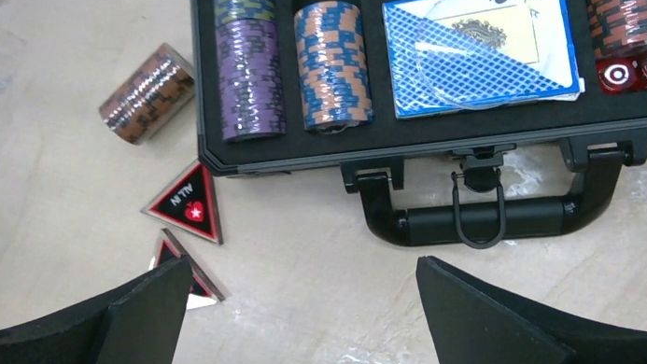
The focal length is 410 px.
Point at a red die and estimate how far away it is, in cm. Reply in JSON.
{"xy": [617, 71], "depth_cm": 20.7}
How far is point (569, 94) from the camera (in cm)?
20.0
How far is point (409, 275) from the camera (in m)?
0.269
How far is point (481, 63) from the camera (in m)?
0.206
